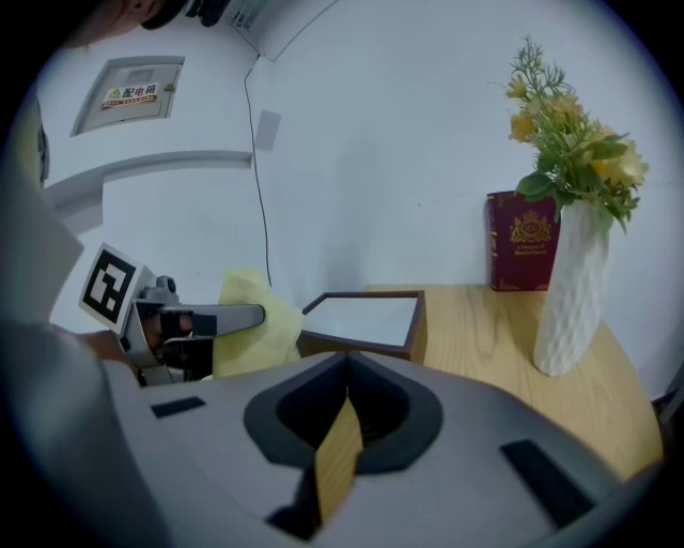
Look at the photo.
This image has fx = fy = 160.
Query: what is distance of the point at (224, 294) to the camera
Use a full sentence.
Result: The point at (224, 294) has a depth from the camera of 15.1 cm.
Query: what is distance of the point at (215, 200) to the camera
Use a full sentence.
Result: The point at (215, 200) has a depth from the camera of 54.1 cm.
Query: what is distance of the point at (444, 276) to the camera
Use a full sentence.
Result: The point at (444, 276) has a depth from the camera of 41.2 cm.
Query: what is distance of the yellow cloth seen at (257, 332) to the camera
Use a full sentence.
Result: The yellow cloth seen at (257, 332) has a depth from the camera of 16.5 cm.
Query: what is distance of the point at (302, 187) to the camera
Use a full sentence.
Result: The point at (302, 187) has a depth from the camera of 62.9 cm.
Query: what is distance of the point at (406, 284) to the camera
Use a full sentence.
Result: The point at (406, 284) has a depth from the camera of 48.8 cm.
